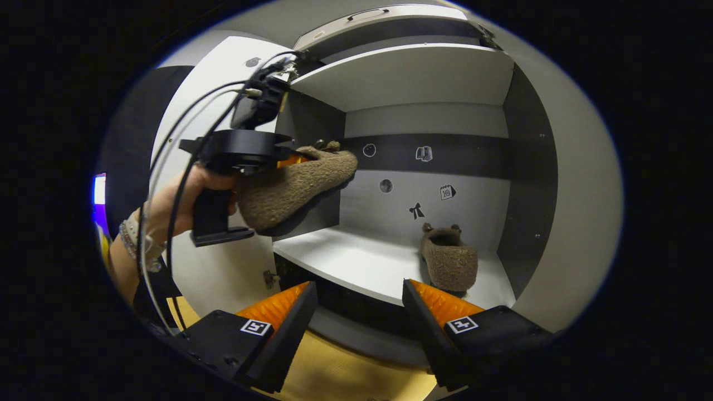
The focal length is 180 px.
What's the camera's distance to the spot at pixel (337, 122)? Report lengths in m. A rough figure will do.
0.52
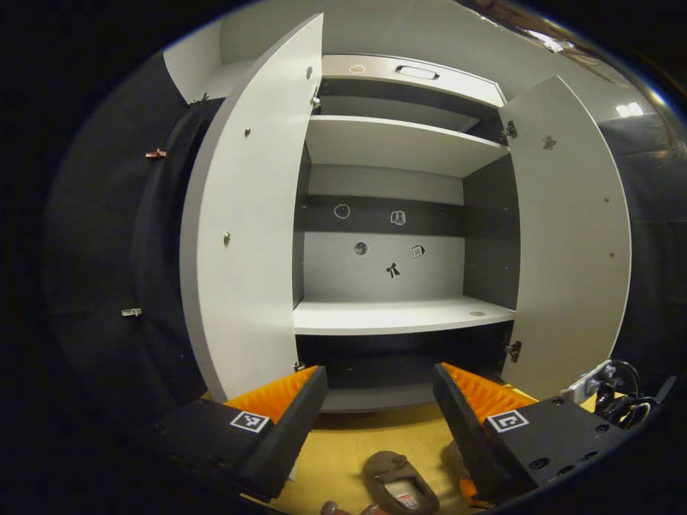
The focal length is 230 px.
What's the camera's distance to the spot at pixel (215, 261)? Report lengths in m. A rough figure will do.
0.14
